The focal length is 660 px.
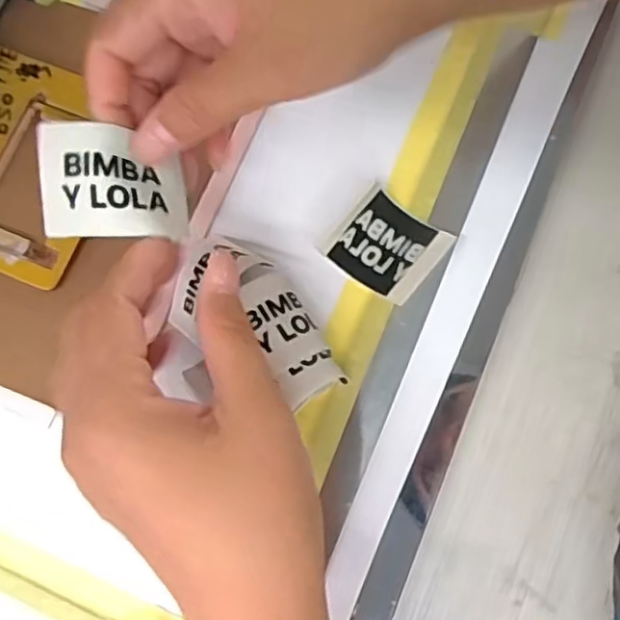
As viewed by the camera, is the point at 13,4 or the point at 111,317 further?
the point at 13,4

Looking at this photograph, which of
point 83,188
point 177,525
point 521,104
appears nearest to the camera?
point 177,525

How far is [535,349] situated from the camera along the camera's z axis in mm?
309

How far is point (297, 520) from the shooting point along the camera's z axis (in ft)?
0.689

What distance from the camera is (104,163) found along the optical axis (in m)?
0.239

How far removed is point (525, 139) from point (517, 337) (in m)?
0.096

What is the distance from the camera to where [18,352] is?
305 millimetres

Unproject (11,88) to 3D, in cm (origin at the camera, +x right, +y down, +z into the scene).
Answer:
(-15.1, -11.2, 33.3)

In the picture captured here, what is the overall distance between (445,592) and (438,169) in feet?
0.635

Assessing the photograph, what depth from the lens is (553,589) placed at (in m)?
0.288

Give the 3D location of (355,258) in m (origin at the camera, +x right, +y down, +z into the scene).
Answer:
(0.021, -0.024, 0.305)

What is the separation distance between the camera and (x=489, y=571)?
0.962 ft

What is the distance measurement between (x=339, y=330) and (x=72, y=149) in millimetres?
135

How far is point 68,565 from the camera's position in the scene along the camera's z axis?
289 mm

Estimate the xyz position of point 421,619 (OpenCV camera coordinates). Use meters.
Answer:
(0.049, 0.137, 0.292)

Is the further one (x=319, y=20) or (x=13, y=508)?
(x=13, y=508)

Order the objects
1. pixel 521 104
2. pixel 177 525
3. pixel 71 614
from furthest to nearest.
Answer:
pixel 521 104
pixel 71 614
pixel 177 525

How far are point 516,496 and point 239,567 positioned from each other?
15.2 centimetres

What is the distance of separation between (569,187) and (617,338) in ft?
0.250

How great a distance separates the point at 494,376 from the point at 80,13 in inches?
11.08

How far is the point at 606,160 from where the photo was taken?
32.2 centimetres

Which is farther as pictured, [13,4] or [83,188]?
[13,4]

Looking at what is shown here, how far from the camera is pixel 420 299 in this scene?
0.974ft
